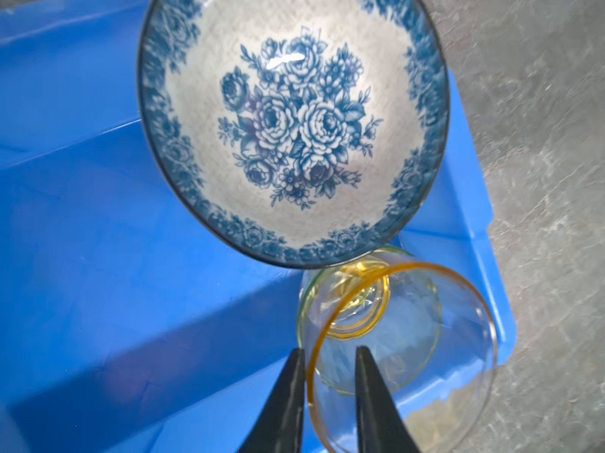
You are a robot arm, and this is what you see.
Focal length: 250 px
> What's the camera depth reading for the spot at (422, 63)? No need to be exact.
4 inches
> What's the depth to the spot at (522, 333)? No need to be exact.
10 inches
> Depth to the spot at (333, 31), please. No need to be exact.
5 inches
